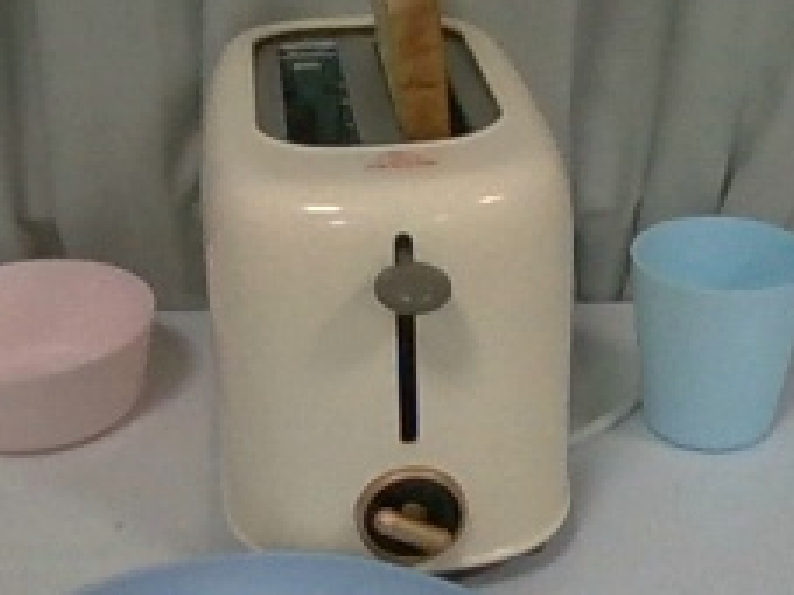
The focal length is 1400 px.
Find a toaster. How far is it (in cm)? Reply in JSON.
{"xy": [390, 278], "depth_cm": 45.1}
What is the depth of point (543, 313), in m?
0.488
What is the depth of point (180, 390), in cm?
66.3
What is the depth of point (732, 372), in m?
0.578
